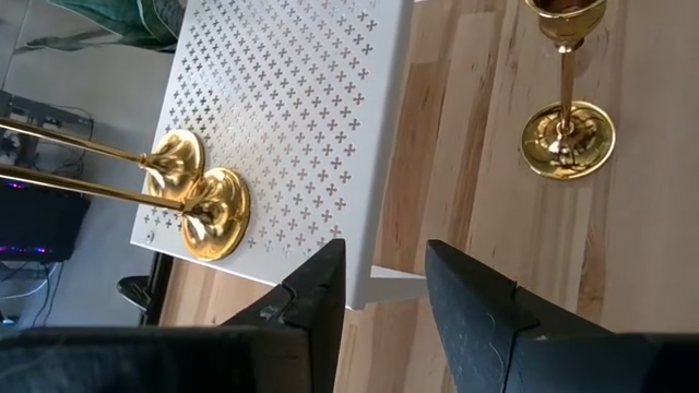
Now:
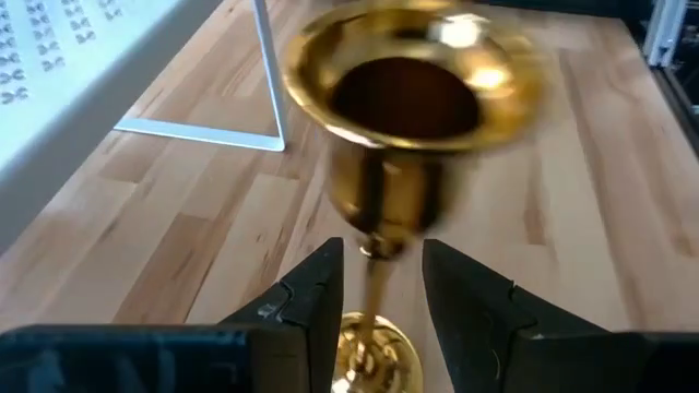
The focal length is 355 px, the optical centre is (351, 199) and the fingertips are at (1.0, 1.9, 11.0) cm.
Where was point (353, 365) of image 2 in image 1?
[559, 130]
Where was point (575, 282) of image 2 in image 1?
out of view
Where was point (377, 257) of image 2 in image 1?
[568, 51]
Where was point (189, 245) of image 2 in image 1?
[425, 83]
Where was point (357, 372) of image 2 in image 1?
[563, 134]
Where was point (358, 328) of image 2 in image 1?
[561, 109]
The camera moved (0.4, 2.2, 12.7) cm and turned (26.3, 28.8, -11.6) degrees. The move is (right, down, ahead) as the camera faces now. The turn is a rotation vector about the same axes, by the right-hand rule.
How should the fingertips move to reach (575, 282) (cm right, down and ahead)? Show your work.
In image 1: out of view, so can't triangulate
Depth by eye ≈ 24.4 cm
Right of the camera = (x − centre x) × depth ÷ focal length = (575 − 351) × 24.4 ÷ 355 = 15.4 cm
Down from the camera = (y − centre y) × depth ÷ focal length = (282 − 199) × 24.4 ÷ 355 = 5.7 cm
From the fingertips = (right, down, depth) − fingertips = (15.4, 5.7, 24.4) − (1.0, 1.9, 11.0) = (14.4, 3.8, 13.4) cm
Between the fingers? no
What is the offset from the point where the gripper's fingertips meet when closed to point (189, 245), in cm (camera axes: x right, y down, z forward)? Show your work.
In image 1: (425, 83)
Lens distortion: small
With the camera's turn undone = (425, 83) rotated by (-26.3, -28.8, 11.6) degrees = (246, 250)
Shift in x = 246 − 189 = 57 px
Pixels from centre = 246 − 351 = -105 px
Depth = (focal length × move right − pixels from centre × move ahead) ÷ shift = (355 × 0.4 − (-105) × 12.7) ÷ 57 = (142 − (-1333.5)) ÷ 57 = 1475.5 ÷ 57 = 25.9 cm
Right of the camera = (x − centre x) × depth ÷ focal length = (189 − 351) × 25.9 ÷ 355 = -11.8 cm
Down from the camera = (y − centre y) × depth ÷ focal length = (245 − 199) × 25.9 ÷ 355 = 3.4 cm
From the fingertips = (right, down, depth) − fingertips = (-11.8, 3.4, 25.9) − (1.0, 1.9, 11.0) = (-12.8, 1.5, 14.9) cm
Between the fingers? no
